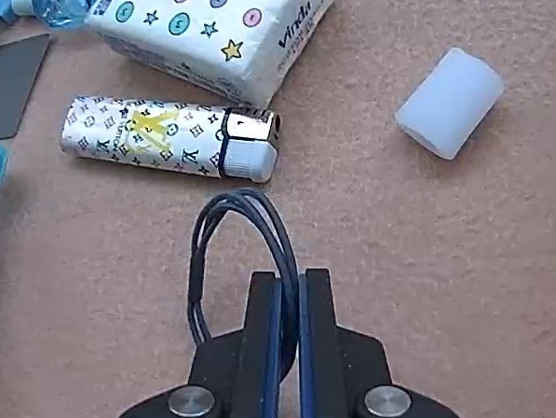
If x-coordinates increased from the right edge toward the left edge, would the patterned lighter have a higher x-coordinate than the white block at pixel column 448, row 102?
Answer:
Yes.
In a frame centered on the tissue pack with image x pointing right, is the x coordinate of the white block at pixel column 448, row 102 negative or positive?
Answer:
Positive.
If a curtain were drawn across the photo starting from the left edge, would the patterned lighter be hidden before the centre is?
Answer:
Yes.
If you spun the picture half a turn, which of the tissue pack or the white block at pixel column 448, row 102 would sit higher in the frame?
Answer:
The white block.
